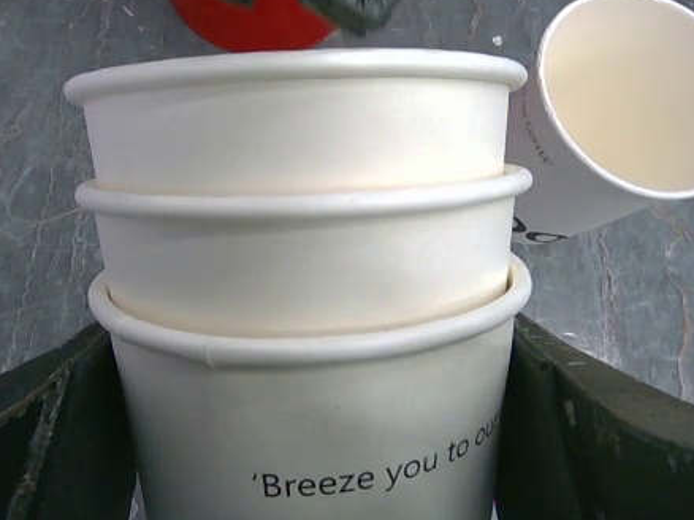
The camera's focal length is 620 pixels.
### Which of pixel (545, 321) or pixel (617, 416) is the shorter distance from the camera?
pixel (617, 416)

### Which of pixel (205, 21) or pixel (406, 210) is the shorter distance from the camera?
pixel (406, 210)

### Which of pixel (173, 5) or pixel (186, 76) is the shorter distance from the camera?
pixel (186, 76)

### What is the true 3D distance from pixel (186, 76) to pixel (545, 321)? (Unit: meters)
0.281

### Tell me the distance from the viewpoint to pixel (236, 91). (Unit: meters)
0.075

### How far is pixel (406, 210) to pixel (205, 21)? (Unit: meters)
0.281

### Using depth, how far is pixel (173, 5) from pixel (236, 91)? (Unit: meters)
0.297

